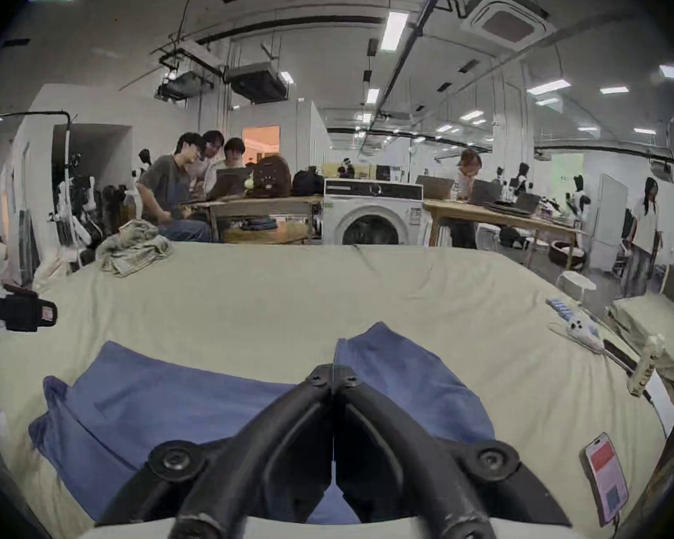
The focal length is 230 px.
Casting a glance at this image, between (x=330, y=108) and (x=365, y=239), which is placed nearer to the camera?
(x=365, y=239)

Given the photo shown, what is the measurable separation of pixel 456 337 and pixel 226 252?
0.806m

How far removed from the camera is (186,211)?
4.713ft

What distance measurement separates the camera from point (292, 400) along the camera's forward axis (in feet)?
0.250

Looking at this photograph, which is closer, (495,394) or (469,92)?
(495,394)

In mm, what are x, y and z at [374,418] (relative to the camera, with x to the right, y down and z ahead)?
(13, 52, 67)

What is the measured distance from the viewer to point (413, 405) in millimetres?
252

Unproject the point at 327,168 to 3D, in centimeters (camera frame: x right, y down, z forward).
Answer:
(-29.3, -315.1, 668.1)

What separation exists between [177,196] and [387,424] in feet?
6.060

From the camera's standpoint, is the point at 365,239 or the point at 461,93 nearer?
the point at 365,239

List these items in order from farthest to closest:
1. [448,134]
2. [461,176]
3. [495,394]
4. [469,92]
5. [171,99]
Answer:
[448,134]
[469,92]
[171,99]
[461,176]
[495,394]

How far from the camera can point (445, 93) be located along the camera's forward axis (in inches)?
228.97

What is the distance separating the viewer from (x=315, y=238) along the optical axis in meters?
1.554

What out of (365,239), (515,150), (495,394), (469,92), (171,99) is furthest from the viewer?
(469,92)

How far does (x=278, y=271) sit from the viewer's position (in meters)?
0.653

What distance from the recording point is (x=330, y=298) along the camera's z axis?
51.4cm

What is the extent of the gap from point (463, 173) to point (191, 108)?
6.388m

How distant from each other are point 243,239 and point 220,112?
5357 millimetres

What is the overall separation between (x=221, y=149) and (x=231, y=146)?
11.0 centimetres

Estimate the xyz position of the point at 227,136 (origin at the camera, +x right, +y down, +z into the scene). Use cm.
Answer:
(-291.8, -354.0, 492.4)

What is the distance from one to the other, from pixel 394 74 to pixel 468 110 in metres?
3.136

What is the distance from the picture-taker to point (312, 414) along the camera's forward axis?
0.074 m

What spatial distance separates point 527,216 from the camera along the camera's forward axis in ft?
3.933
